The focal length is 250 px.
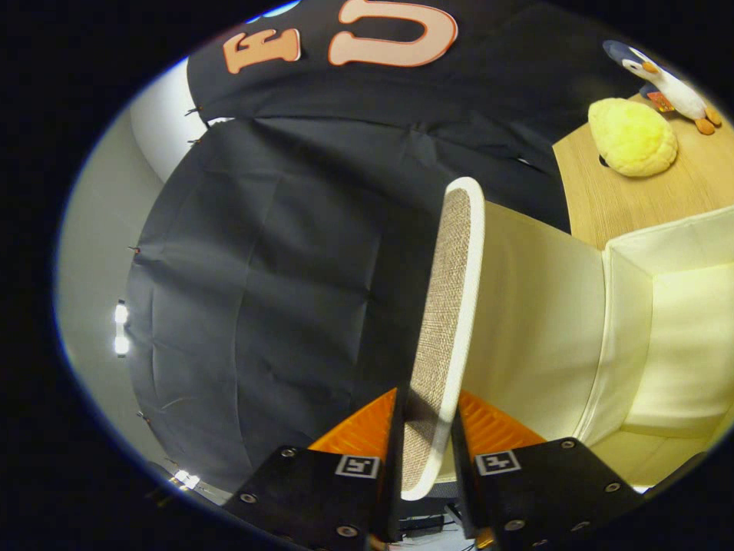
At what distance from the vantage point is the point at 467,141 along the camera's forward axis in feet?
2.229

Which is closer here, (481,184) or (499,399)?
(499,399)

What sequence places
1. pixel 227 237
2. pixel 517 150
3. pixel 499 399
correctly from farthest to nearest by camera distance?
pixel 227 237, pixel 517 150, pixel 499 399

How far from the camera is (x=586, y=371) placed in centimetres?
14.8

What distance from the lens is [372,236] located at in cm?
77.7

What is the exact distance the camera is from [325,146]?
2.586 feet

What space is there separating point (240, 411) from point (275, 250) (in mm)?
670

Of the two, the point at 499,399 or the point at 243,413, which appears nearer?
the point at 499,399

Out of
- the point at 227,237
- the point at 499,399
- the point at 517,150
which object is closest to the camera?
the point at 499,399

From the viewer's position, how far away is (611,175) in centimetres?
26.3

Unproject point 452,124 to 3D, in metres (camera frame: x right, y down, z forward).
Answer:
(0.247, -0.583, 0.660)

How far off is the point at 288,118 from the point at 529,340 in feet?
3.465

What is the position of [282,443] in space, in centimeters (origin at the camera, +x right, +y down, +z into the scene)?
(-35.5, 68.0, 69.2)

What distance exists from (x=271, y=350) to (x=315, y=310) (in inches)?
8.51

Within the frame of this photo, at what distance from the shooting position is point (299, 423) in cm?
70.4

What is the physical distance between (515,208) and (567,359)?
758 mm

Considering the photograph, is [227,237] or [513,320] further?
[227,237]

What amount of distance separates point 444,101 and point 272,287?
86.5 centimetres

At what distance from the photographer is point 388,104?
2.108ft

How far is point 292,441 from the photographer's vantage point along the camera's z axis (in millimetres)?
692

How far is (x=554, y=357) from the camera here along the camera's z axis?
0.483 ft

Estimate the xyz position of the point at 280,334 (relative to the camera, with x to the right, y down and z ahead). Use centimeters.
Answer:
(-28.1, 20.7, 75.0)

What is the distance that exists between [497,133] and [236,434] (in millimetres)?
1561
